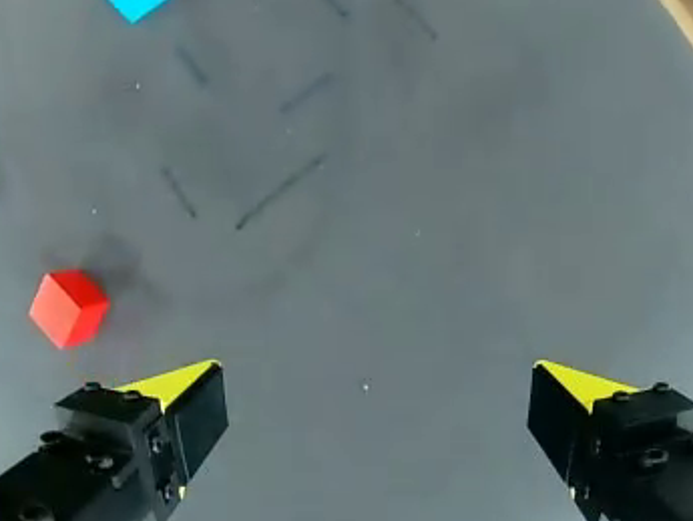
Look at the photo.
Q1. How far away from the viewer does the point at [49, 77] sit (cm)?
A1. 21 cm.

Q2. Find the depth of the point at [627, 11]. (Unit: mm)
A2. 198 mm, roughly.

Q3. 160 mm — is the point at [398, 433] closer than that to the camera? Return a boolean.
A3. False

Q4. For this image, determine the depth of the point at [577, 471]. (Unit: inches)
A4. 3 in or so.

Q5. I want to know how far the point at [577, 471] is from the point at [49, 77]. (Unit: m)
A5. The distance is about 0.33 m.

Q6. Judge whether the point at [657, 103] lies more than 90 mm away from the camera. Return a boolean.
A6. True

